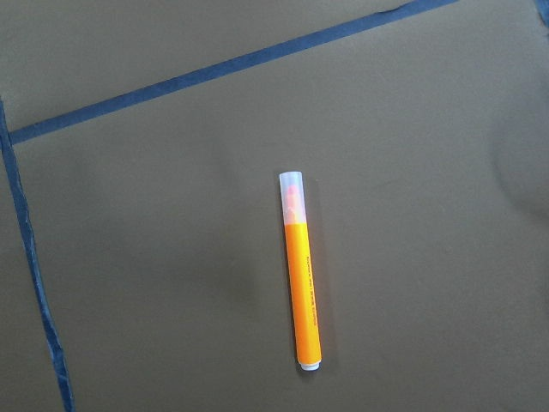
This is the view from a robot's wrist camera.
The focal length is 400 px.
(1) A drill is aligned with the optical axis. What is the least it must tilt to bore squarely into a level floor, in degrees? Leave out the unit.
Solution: 6
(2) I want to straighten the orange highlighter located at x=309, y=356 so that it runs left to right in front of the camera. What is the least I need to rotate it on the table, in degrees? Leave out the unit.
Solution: 84
